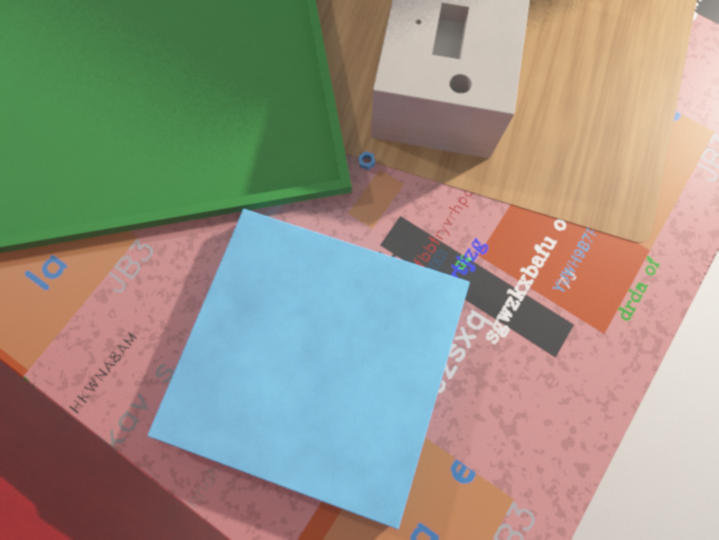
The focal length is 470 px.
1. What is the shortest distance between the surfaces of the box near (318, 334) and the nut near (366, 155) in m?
around 0.07 meters
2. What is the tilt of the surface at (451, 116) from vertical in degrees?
around 0°
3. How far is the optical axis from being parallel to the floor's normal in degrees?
around 14°
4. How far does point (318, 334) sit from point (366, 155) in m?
around 0.16 meters
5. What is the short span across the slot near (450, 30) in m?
around 0.02 meters
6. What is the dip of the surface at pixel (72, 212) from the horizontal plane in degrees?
around 0°
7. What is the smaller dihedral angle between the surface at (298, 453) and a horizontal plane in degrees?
around 0°
